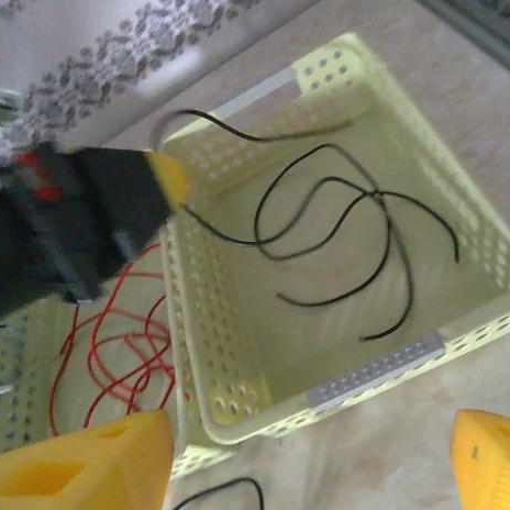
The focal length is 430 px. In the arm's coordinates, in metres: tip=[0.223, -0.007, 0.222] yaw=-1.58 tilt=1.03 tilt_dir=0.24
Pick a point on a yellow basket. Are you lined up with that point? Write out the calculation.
Yellow basket: pixel (276, 365)
Spot straight below the gripper: (442, 487)
Gap right in the image: about -0.115 m
Gap up in the image: about 0.091 m
Image right, in the arm's axes = (cos(yaw), sin(yaw)) = (cos(-1.58), sin(-1.58)) = (-0.009, -1.000)
Image up, in the arm's axes = (-sin(yaw), cos(yaw)) = (1.000, -0.009)
Move = gap right * image right + gap up * image up = -0.115 * (-0.009, -1.000) + 0.091 * (1.000, -0.009) = (0.092, 0.114) m
New position = tip + move = (0.223, -0.007) + (0.092, 0.114) = (0.315, 0.107) m
Distance to move = sqrt(0.092^2 + 0.114^2) = 0.146 m
Lined up (within 0.02 m)? 0.146 >= 0.02, so no
